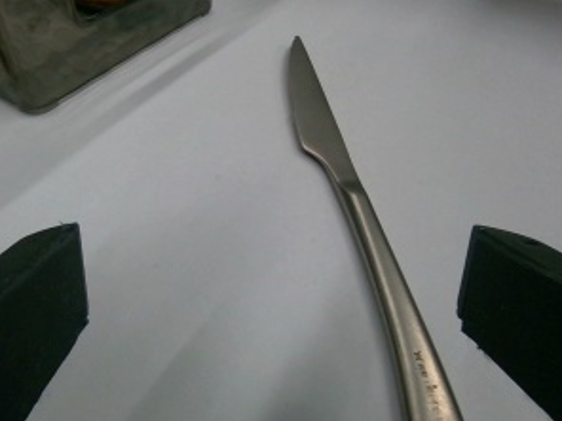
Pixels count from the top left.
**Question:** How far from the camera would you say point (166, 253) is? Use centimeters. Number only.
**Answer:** 15.2

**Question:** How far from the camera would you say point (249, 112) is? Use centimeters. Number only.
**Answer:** 21.2

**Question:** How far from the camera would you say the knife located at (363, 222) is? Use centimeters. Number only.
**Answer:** 17.1

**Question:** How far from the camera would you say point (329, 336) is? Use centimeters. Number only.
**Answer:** 14.3

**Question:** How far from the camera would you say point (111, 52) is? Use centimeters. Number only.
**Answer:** 20.7

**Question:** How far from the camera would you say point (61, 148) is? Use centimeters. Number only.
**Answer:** 17.6

